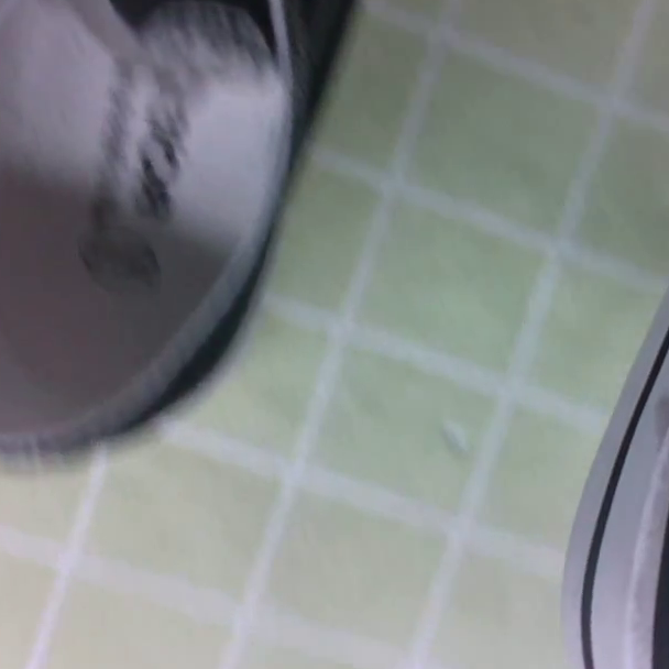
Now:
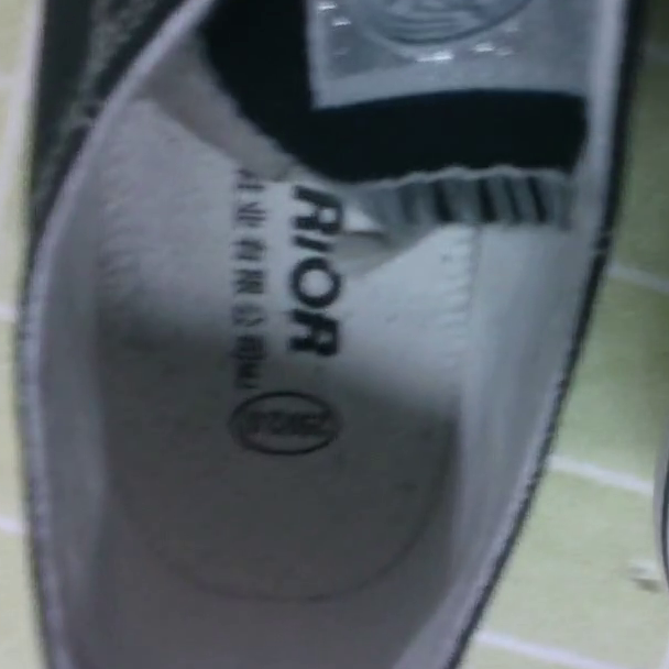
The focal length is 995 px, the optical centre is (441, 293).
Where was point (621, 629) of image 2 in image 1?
[431, 479]
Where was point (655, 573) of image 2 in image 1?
[457, 436]
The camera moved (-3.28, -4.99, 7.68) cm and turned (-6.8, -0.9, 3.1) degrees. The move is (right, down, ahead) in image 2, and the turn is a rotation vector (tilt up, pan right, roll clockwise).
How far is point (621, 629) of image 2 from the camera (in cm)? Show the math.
Match in image 1: (431, 479)
Lens distortion: small
Corrected for the turn = (431, 479) rotated by (6.8, 0.9, -3.1) degrees = (453, 359)
Disparity in y = 359 - 629 = -270 px
Pixels from centre = 359 - 293 = 66 px
Depth = (focal length * move down - pixels from centre * move ahead) / disparity = (995 * (-4.99) - 66 * 7.68) / (-270) = (-4965.05 - 506.88) / (-270) = -5471.93 / (-270) = 20.3 cm
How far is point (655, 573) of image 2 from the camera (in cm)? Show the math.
Match in image 1: (457, 436)
Lens distortion: small
Corrected for the turn = (457, 436) rotated by (6.8, 0.9, -3.1) degrees = (477, 316)
Disparity in y = 316 - 573 = -257 px
Pixels from centre = 316 - 293 = 23 px
Depth = (focal length * move down - pixels from centre * move ahead) / disparity = (995 * (-4.99) - 23 * 7.68) / (-257) = (-4965.05 - 176.64) / (-257) = -5141.69 / (-257) = 20.0 cm
